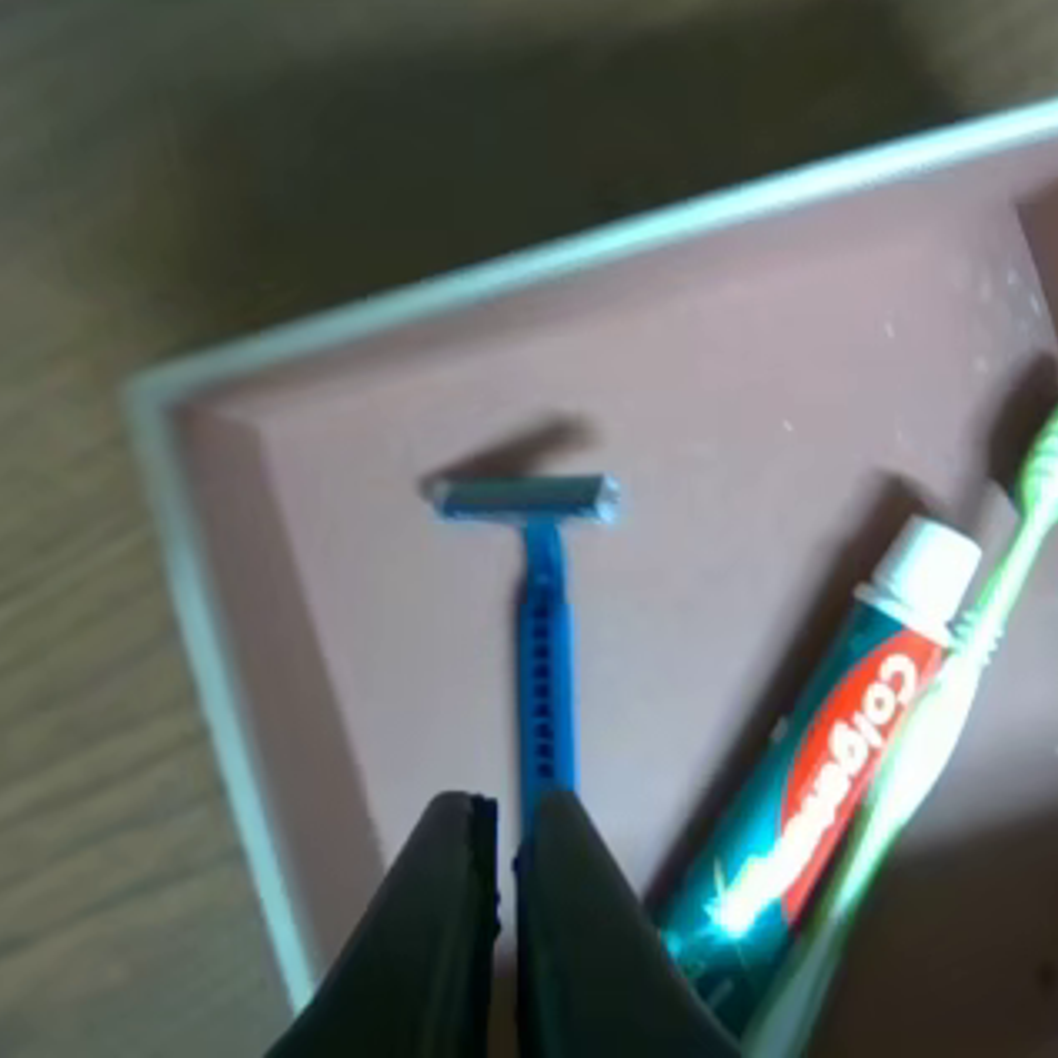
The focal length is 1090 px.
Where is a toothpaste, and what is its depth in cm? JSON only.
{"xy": [729, 919], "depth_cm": 23.6}
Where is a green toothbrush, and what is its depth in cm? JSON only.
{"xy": [1056, 478], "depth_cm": 24.0}
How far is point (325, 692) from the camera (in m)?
0.239
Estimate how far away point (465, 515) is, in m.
0.249
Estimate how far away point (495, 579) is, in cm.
25.3
